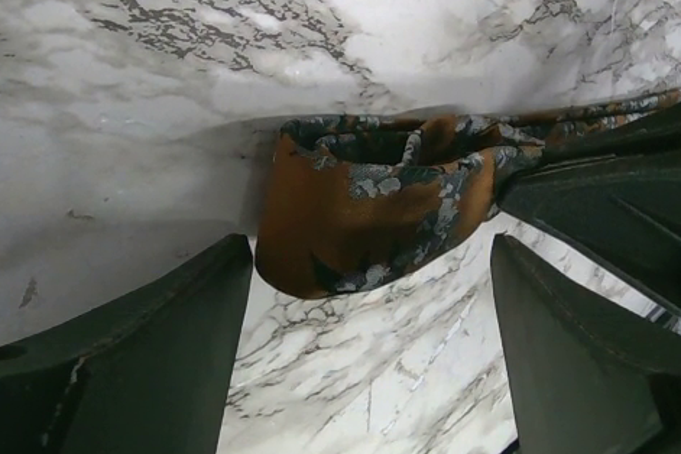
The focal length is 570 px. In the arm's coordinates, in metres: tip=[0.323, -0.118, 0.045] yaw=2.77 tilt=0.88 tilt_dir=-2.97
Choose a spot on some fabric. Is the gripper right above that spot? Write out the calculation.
Fabric: at (370, 197)
Going straight down, the gripper lands at: (370, 247)
Gap right in the image ≈ -0.001 m
Gap up in the image ≈ 0.017 m
Image right, in the arm's axes = (cos(yaw), sin(yaw)) = (cos(2.77), sin(2.77)) = (-0.932, 0.363)
Image up, in the arm's axes = (-sin(yaw), cos(yaw)) = (-0.363, -0.932)
Move = gap right × image right + gap up × image up = -0.001 × (-0.932, 0.363) + 0.017 × (-0.363, -0.932) = (-0.005, -0.016) m
Goal = tip + move = (0.323, -0.118) + (-0.005, -0.016) = (0.318, -0.134) m
Distance to move = √((-0.005)² + (-0.016)²) = 0.017 m
Lined up (within 0.02 m)? 0.017 < 0.02, so yes
